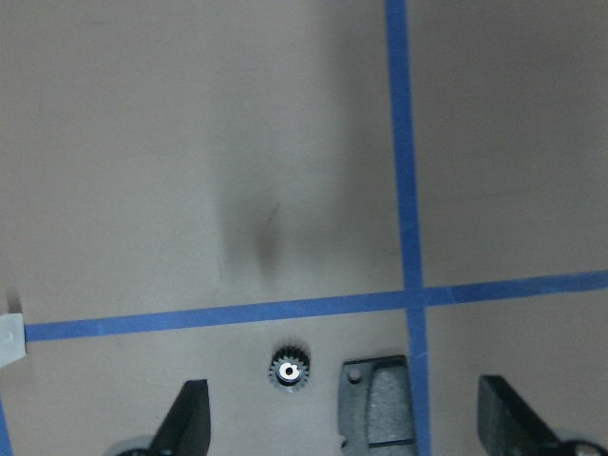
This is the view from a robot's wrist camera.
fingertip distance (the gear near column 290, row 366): 81 millimetres.
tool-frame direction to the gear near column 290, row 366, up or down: Down.
